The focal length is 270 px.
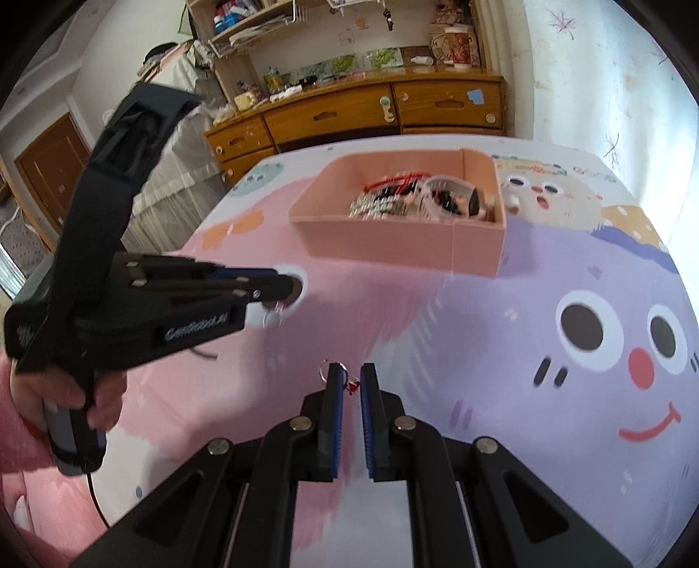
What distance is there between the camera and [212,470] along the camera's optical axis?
0.053 metres

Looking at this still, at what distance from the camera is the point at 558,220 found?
0.649ft

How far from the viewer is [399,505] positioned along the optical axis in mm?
112

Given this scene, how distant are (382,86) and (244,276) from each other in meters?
0.802

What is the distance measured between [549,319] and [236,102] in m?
1.313

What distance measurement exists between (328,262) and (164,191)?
4.613 feet

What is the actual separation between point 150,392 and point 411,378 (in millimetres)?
245

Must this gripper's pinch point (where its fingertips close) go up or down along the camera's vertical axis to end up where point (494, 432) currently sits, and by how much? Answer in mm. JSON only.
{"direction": "down", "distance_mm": 37}

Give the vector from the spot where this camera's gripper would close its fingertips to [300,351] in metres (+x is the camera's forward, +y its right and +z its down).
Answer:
(0.059, -0.037, 0.000)

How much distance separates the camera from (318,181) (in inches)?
9.96

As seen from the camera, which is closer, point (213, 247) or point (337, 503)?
point (337, 503)

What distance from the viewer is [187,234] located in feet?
4.429

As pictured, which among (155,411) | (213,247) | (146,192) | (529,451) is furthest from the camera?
(146,192)

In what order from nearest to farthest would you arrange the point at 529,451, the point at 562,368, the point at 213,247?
the point at 529,451
the point at 562,368
the point at 213,247

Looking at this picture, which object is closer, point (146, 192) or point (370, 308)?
point (370, 308)

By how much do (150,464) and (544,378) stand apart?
12.40 inches

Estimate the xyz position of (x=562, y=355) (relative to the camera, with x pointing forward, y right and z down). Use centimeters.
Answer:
(13.2, 13.9, 3.6)

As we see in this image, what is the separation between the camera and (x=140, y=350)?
0.236 ft

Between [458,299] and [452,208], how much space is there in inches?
3.56

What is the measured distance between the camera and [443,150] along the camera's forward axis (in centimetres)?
22.9

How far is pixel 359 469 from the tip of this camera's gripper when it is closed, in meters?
0.059

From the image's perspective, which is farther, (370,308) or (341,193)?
(341,193)

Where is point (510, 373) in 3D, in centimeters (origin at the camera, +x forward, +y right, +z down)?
(13.9, 9.8, 4.5)

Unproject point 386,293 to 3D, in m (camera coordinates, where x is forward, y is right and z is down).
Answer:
(0.200, 0.027, -0.005)

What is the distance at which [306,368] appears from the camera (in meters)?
0.178

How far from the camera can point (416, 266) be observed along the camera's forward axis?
0.207 m

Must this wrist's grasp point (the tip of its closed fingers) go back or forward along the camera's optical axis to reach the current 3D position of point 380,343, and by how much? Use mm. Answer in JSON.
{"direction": "forward", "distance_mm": 47}
